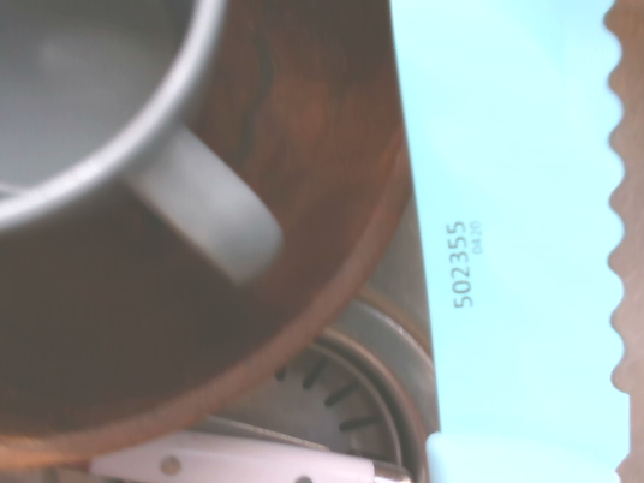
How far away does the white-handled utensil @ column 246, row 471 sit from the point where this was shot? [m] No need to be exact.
0.19 metres

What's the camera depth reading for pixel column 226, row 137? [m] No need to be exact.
0.19 metres

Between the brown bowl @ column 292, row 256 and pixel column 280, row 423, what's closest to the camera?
the brown bowl @ column 292, row 256

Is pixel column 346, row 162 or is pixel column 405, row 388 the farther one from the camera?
pixel column 405, row 388

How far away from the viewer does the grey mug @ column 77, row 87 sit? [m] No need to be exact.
0.19 metres

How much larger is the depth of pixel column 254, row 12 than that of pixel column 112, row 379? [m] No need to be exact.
0.03 metres

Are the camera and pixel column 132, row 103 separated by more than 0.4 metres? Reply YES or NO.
NO

